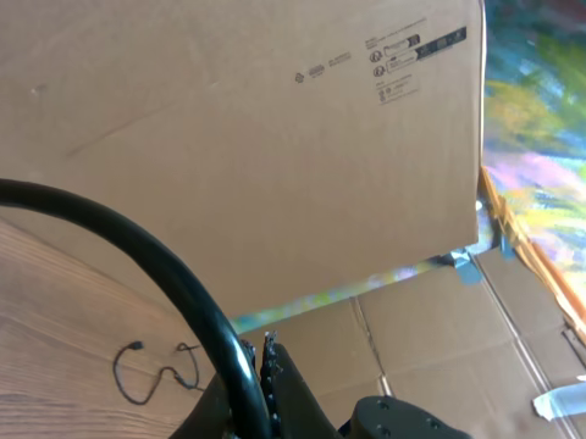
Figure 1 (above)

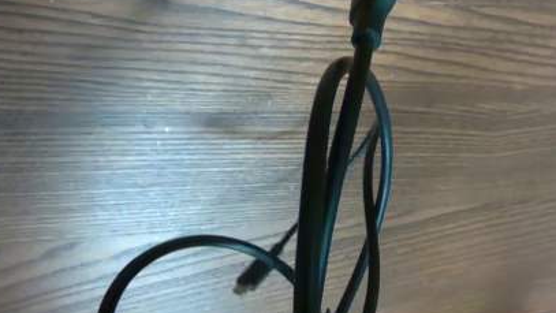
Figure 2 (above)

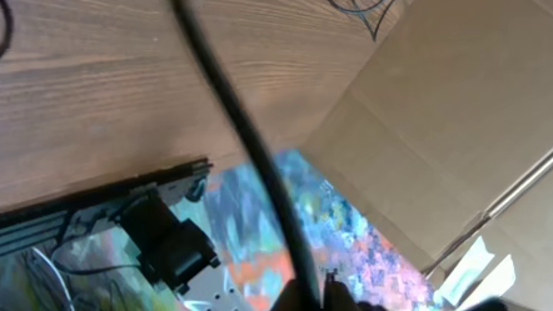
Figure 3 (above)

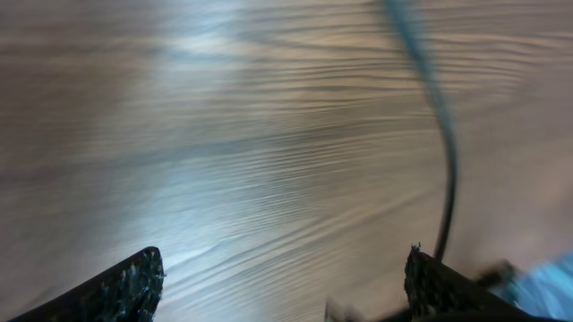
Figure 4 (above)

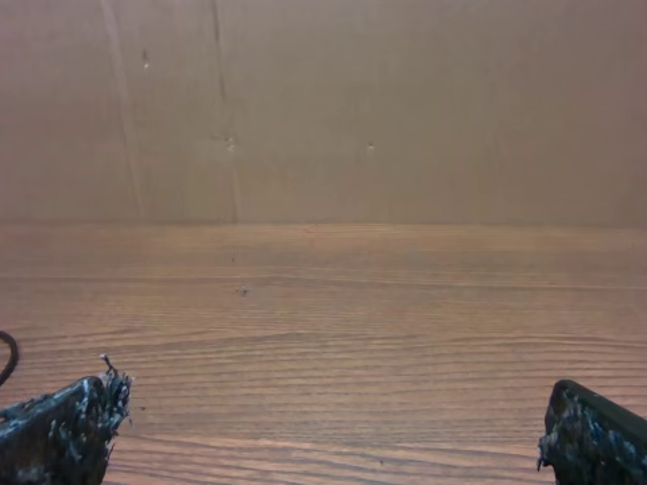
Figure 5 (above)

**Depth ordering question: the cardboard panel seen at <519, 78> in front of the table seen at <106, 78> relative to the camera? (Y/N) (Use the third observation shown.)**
N.

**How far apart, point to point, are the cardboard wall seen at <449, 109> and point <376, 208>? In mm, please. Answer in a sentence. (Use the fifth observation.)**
The 3D distance between the cardboard wall seen at <449, 109> and point <376, 208> comes to 163 mm.

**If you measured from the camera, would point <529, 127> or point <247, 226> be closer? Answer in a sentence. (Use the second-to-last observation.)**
When point <529, 127> and point <247, 226> are compared by distance to the camera, the closer is point <247, 226>.

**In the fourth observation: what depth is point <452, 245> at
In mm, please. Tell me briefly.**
Point <452, 245> has a depth from the camera of 411 mm.

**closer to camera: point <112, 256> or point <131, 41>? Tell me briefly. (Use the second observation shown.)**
Depth-wise, of point <112, 256> and point <131, 41>, the nearer is point <131, 41>.

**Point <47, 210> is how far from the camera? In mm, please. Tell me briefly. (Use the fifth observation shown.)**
The distance between the lens and point <47, 210> is 670 mm.

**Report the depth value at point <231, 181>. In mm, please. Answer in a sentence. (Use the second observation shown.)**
The estimated depth of point <231, 181> from the camera is 307 mm.

